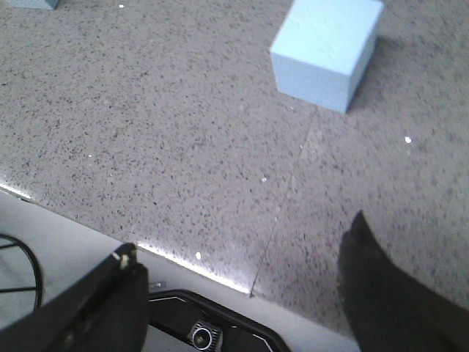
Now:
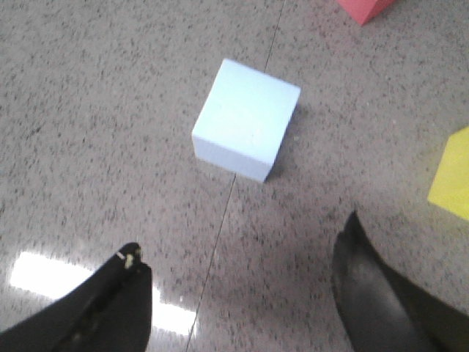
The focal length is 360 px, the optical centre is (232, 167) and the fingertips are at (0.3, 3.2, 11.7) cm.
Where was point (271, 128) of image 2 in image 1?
[349, 40]
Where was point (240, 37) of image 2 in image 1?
out of view
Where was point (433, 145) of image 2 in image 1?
out of view
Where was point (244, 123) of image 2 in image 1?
[321, 37]
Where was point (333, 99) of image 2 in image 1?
[426, 30]
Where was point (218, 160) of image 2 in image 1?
[298, 88]
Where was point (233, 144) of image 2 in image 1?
[309, 57]
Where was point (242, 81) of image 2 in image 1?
[321, 0]
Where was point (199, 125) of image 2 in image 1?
[277, 42]
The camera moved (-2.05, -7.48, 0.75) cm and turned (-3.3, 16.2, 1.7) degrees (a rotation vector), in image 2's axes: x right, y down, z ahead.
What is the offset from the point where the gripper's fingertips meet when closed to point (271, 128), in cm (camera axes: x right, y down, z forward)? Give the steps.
In image 1: (349, 40)
Lens distortion: small
With the camera's turn undone = (349, 40) rotated by (3.3, -16.2, -1.7) degrees = (241, 21)
Parallax in y = 21 - 128 = -107 px
Pixels from centre = 21 - 167 = -146 px
Depth = (focal length * move down - pixels from centre * move ahead) / parallax = (360 * (-7.48) - (-146) * 0.75) / (-107) = (-2692.8 - (-109.5)) / (-107) = -2583.3 / (-107) = 24.1 cm
Right of the camera = (x - centre x) * depth / focal length = (271 - 232) * 24.1 / 360 = 2.6 cm
Down from the camera = (y - centre y) * depth / focal length = (128 - 167) * 24.1 / 360 = -2.6 cm
From the fingertips = (right, down, depth) - fingertips = (2.6, -2.6, 24.1) - (0.3, 3.2, 11.7) = (2.3, -5.8, 12.4) cm
If I closed now, would that point be between the fingertips? no
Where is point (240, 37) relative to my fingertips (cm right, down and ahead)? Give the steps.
In image 1: out of view, so can't triangulate
Depth by eye: about 32.9 cm
Right of the camera = (x - centre x) * depth / focal length = (240 - 232) * 32.9 / 360 = 0.7 cm
Down from the camera = (y - centre y) * depth / focal length = (37 - 167) * 32.9 / 360 = -11.9 cm
From the fingertips = (right, down, depth) - fingertips = (0.7, -11.9, 32.9) - (0.3, 3.2, 11.7) = (0.4, -15.1, 21.2) cm
If I closed now, would that point be between the fingertips? no
